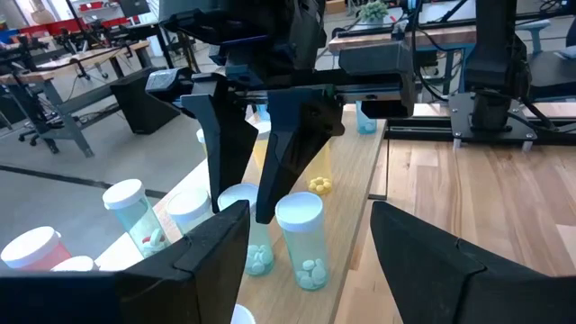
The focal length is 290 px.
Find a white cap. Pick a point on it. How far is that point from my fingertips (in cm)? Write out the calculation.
Where the fingertips would meet: pixel (317, 215), depth ≈ 11.0 cm
White cap: pixel (301, 206), depth ≈ 15.8 cm
Forward = object depth − fingertip depth = 15.8 − 11.0 = 4.8 cm
Right of the fingertips ≈ -0.4 cm
Down from the fingertips ≈ 0.4 cm
Straight-line distance = √(forward² + right² + down²) = √(4.8² + (-0.4)² + 0.4²) = 4.8 cm
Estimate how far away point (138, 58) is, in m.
3.589
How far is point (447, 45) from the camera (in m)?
1.283
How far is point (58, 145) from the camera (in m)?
3.168
